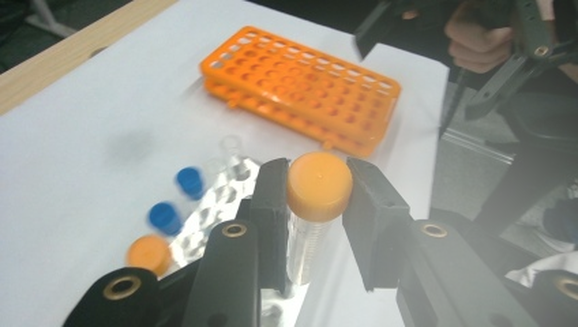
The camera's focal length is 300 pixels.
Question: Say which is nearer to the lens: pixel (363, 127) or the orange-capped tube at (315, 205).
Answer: The orange-capped tube at (315, 205).

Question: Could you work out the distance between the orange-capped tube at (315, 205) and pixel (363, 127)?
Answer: 10.8 inches.

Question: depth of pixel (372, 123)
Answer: 13.4 inches.

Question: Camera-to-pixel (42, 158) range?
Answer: 12.6 inches.

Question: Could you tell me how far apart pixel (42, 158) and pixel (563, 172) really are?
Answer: 26.5 inches.

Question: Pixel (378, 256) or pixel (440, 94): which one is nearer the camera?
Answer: Pixel (378, 256).

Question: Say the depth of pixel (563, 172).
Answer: 16.7 inches.

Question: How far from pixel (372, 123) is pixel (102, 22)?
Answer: 19.7 inches.

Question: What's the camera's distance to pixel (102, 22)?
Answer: 20.3 inches.

